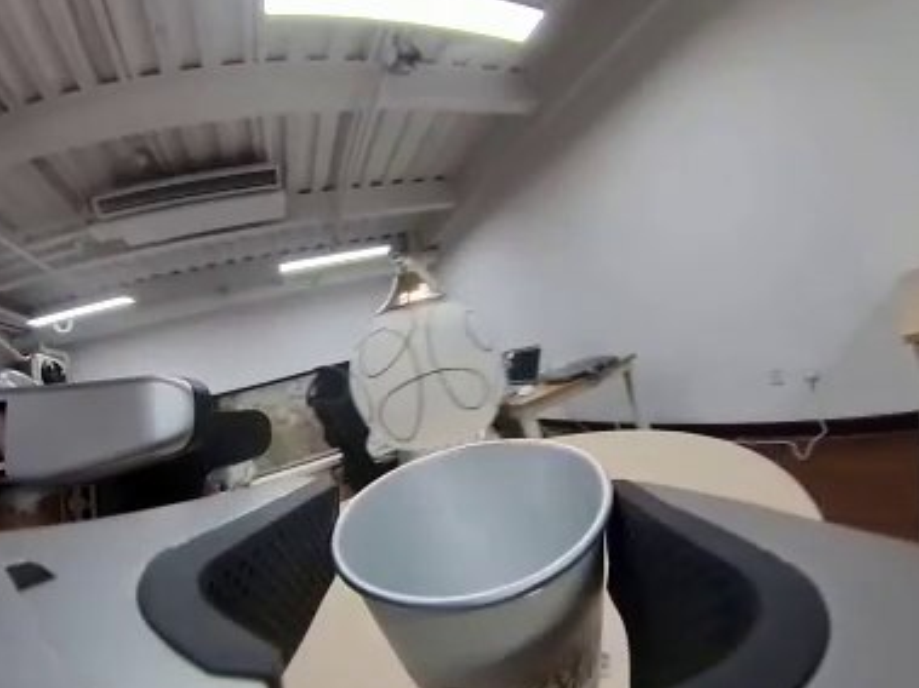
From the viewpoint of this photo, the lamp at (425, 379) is 10 in away.
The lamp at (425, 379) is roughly 4 in across.
